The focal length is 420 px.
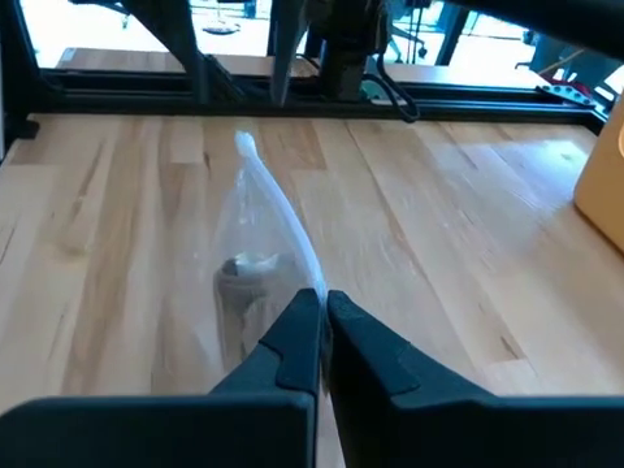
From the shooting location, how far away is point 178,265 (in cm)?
31.4

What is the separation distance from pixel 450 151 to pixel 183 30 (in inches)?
15.46

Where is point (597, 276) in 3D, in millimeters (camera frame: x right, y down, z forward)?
(248, 37, 383)

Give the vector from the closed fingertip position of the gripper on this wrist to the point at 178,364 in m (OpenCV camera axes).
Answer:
(-0.086, 0.063, 0.147)

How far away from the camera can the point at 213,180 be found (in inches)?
15.60

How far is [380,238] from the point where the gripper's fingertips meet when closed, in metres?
0.270

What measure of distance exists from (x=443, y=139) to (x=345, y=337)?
0.486 m

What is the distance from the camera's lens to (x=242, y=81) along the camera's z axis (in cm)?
51.4

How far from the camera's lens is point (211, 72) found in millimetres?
456

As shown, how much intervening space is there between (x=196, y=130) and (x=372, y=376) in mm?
434

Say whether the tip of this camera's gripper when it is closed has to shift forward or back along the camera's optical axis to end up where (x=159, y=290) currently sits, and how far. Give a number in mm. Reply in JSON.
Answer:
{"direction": "forward", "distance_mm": 185}

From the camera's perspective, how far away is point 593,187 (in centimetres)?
42.1

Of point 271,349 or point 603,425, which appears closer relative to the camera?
point 603,425

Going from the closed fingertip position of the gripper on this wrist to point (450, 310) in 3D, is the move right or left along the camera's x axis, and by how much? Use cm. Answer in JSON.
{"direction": "right", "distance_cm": 10.1}

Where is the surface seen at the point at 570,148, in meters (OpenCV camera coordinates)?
(0.325, -0.108, 0.553)

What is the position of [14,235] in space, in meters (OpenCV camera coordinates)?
(-0.230, 0.002, 0.308)

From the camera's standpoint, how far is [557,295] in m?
0.357

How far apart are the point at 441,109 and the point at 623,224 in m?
0.246

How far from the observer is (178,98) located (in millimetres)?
468

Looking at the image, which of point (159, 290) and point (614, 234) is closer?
point (159, 290)

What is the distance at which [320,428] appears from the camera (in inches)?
9.59

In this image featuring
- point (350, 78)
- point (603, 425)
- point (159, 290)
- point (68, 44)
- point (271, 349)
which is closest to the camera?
point (603, 425)

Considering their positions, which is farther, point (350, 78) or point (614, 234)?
point (350, 78)

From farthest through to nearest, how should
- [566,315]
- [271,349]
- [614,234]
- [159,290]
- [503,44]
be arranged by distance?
[503,44] → [614,234] → [566,315] → [159,290] → [271,349]

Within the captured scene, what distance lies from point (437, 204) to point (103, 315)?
314 millimetres

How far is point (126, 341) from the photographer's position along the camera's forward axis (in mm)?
262

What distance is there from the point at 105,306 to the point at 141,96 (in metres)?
0.278
